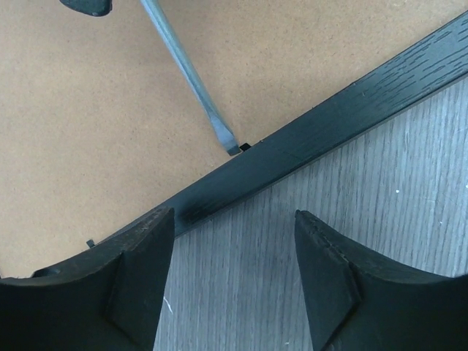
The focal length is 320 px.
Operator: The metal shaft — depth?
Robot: Maybe 6.1 in.
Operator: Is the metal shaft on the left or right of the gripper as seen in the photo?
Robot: Left, as far as I can tell.
